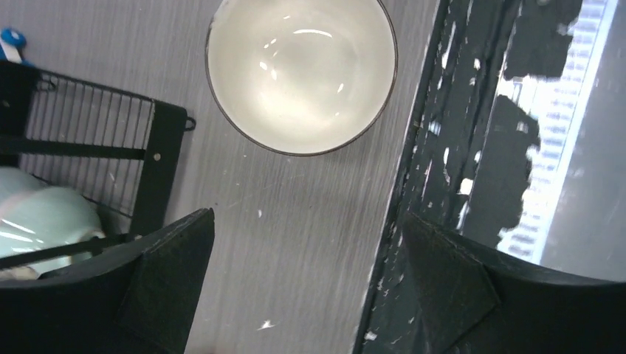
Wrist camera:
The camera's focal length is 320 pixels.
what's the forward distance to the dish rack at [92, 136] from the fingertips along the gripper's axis About 255 millimeters, forward only.
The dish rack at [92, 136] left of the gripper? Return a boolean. True
